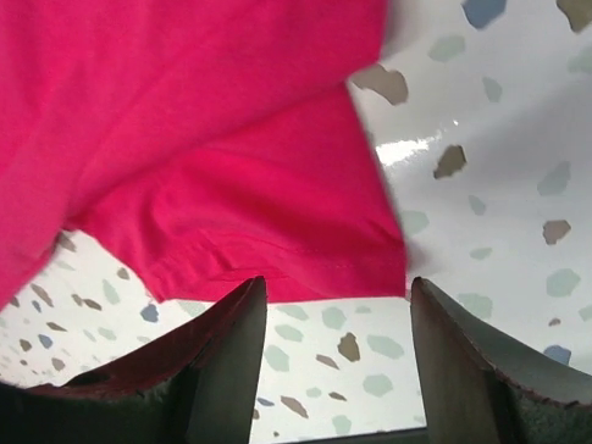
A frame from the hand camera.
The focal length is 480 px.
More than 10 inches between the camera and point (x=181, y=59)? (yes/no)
no
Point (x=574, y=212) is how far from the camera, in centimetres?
15.5 centimetres
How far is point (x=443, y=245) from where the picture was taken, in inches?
7.2 inches
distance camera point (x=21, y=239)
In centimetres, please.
28.7 centimetres
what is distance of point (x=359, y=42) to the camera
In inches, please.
5.8 inches
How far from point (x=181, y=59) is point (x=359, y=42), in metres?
0.064 metres
